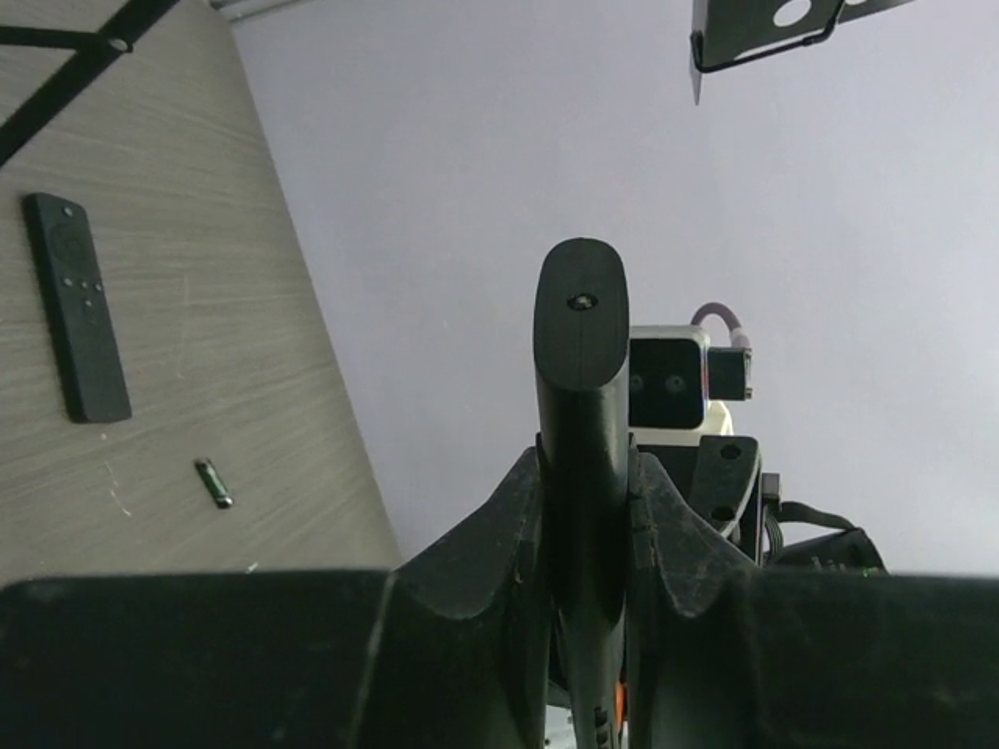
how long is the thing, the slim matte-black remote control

0.150 m

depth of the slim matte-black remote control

0.429 m

